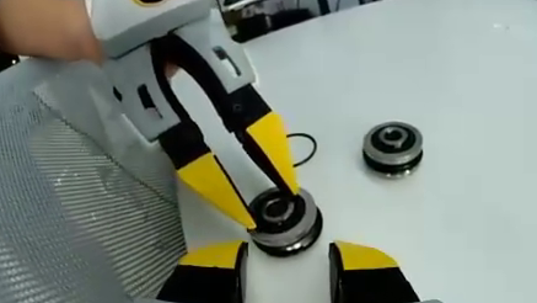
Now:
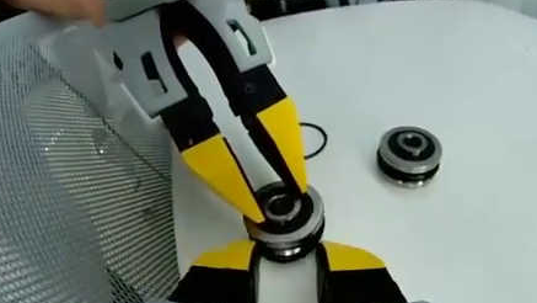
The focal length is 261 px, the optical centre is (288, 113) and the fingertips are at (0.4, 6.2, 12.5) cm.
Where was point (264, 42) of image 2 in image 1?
[247, 63]
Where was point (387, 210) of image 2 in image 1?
[376, 201]
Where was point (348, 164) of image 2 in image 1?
[337, 164]
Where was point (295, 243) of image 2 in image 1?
[291, 241]
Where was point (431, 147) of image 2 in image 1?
[412, 137]
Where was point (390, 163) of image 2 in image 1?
[374, 158]
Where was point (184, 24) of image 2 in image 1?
[174, 54]
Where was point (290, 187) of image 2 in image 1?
[284, 192]
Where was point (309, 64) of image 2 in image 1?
[294, 77]
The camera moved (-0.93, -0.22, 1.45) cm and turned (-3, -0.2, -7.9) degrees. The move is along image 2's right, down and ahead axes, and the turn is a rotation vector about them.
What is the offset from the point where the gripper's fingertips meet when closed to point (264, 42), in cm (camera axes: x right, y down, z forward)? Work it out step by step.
Match in image 1: (247, 63)
Lens distortion: small
Without the rotation = (247, 63) rotated by (3, 0.2, 7.9) degrees = (256, 44)
Disparity in x = 256 - 264 = -8 px, too small to triangulate
Depth by eye ≈ 13.9 cm
Right of the camera = (x - centre x) * depth / focal length = (264 - 288) * 13.9 / 261 = -1.3 cm
Down from the camera = (y - centre y) * depth / focal length = (42 - 113) * 13.9 / 261 = -3.8 cm
From the fingertips = (right, down, depth) - fingertips = (-1.3, -3.8, 13.9) - (0.4, 6.2, 12.5) = (-1.7, -10.0, 1.4) cm
Would the fingertips close on that exact spot? no
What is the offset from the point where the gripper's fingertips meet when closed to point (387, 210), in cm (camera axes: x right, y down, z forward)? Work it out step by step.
Match in image 1: (376, 201)
Lens distortion: too large to triangulate
Depth by eye ≈ 13.3 cm
Right of the camera ≈ 5.6 cm
Down from the camera ≈ 5.5 cm
From the fingertips = (right, down, depth) - fingertips = (5.6, 5.5, 13.3) - (0.4, 6.2, 12.5) = (5.2, -0.7, 0.8) cm
Would the fingertips close on that exact spot? no
